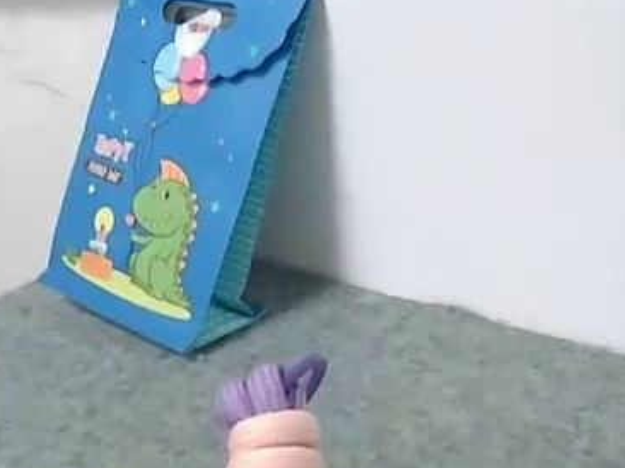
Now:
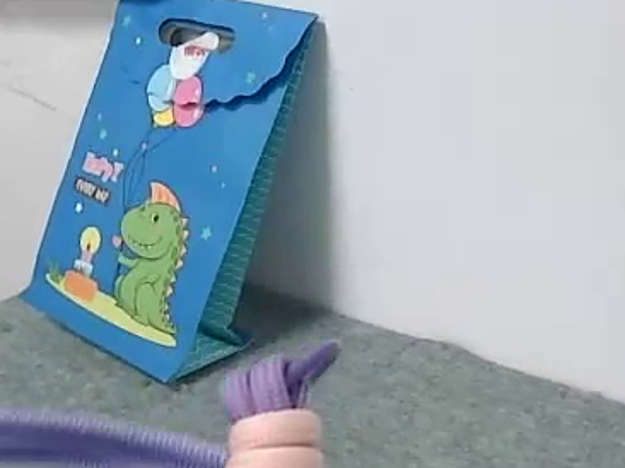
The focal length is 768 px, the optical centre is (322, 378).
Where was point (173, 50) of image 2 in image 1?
[178, 28]
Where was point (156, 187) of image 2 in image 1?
[165, 164]
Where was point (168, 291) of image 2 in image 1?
[180, 265]
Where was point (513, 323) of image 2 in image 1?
[518, 282]
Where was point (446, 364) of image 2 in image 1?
[454, 326]
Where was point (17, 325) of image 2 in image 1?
[37, 307]
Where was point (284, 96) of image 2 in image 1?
[286, 68]
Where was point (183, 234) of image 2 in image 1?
[193, 209]
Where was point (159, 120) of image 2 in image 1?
[166, 99]
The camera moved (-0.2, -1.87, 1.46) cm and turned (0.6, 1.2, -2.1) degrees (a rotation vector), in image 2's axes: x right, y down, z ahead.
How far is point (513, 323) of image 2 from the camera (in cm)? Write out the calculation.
In image 1: (518, 282)
Lens distortion: small
Corrected for the turn = (518, 282) rotated by (-0.6, -1.2, 2.1) degrees = (504, 298)
Disparity in y = 298 − 323 = -25 px
Pixels from centre = 298 − 378 = -80 px
Depth = (focal length × move down − pixels from centre × move ahead) ÷ disparity = (768 × (-1.87) − (-80) × 1.46) ÷ (-25) = (-1436.16 − (-116.8)) ÷ (-25) = -1319.36 ÷ (-25) = 52.8 cm
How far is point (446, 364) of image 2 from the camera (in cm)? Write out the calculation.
In image 1: (454, 326)
Lens distortion: small
Corrected for the turn = (454, 326) rotated by (-0.6, -1.2, 2.1) degrees = (439, 339)
Disparity in y = 339 − 364 = -25 px
Pixels from centre = 339 − 378 = -39 px
Depth = (focal length × move down − pixels from centre × move ahead) ÷ disparity = (768 × (-1.87) − (-39) × 1.46) ÷ (-25) = (-1436.16 − (-56.94)) ÷ (-25) = -1379.22 ÷ (-25) = 55.2 cm
